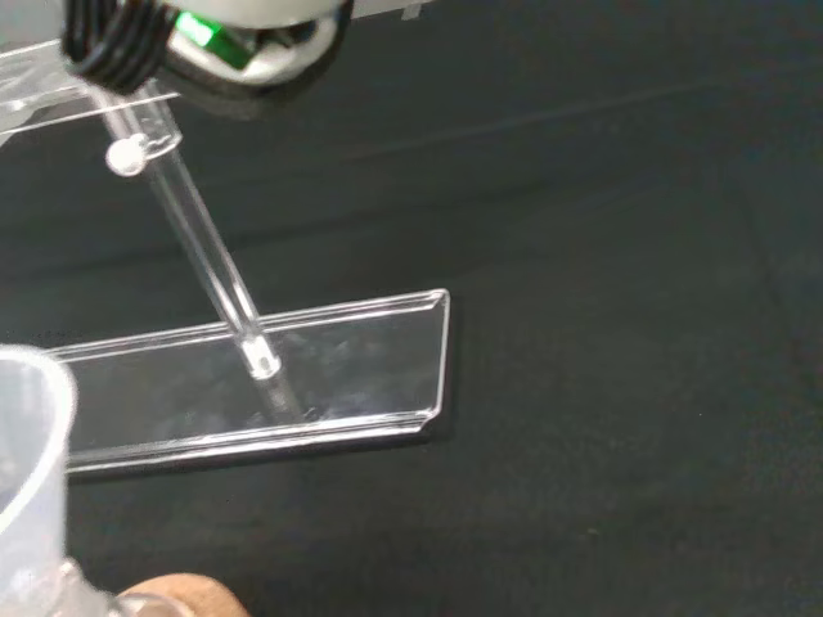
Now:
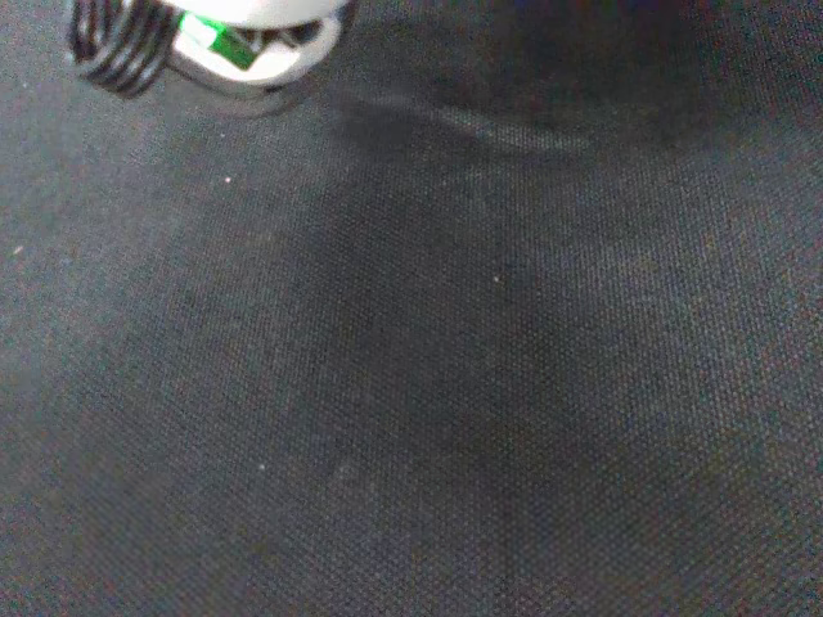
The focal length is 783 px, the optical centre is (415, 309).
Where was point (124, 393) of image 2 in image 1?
[696, 489]
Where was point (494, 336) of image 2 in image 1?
out of view
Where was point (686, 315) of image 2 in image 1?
out of view
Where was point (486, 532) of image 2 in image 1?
out of view
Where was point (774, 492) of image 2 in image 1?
out of view
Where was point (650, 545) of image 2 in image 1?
out of view
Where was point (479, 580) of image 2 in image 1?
out of view
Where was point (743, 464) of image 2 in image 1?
out of view
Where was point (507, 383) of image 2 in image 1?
out of view
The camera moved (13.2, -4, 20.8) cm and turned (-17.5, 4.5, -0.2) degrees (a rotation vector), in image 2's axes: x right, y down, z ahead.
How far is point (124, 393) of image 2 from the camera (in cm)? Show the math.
Same point in image 1: (696, 489)
Lens distortion: small
Without the rotation = (696, 489) rotated by (17.5, -4.5, 0.2) degrees = (622, 246)
Shift in x = 622 − 124 = 498 px
Pixels from centre = 622 − 415 = 207 px
Depth = (focal length × move right − pixels from centre × move ahead) / shift = (783 × 13.2 − 207 × 20.8) / 498 = (10335.6 − 4305.6) / 498 = 6030 / 498 = 12.1 cm
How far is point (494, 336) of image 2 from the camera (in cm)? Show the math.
Same point in image 1: out of view, so can't triangulate
Estimated depth ≈ 11.5 cm
